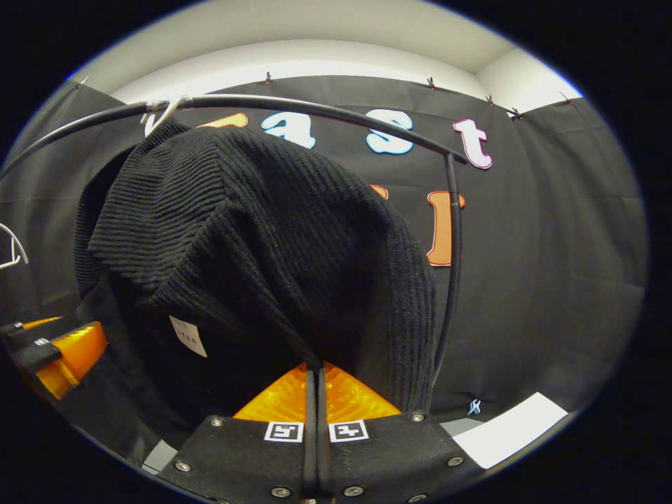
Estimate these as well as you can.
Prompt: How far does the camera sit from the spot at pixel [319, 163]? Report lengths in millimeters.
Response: The camera is 112 millimeters from the spot at pixel [319, 163].

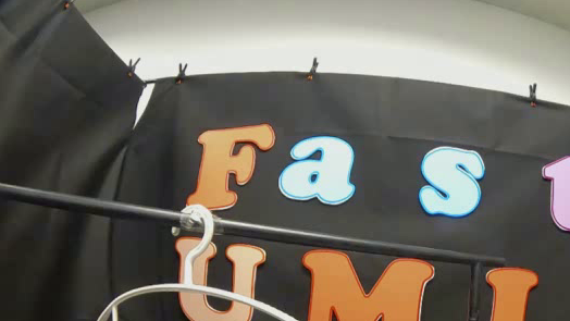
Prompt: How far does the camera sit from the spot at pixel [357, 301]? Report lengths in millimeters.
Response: The camera is 916 millimeters from the spot at pixel [357, 301].

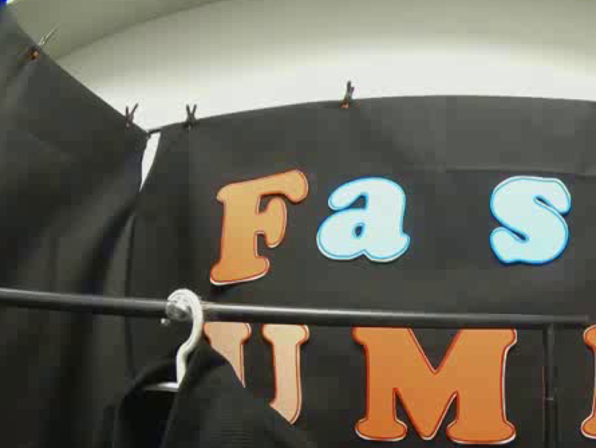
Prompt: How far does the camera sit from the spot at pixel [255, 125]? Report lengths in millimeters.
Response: The camera is 1487 millimeters from the spot at pixel [255, 125].

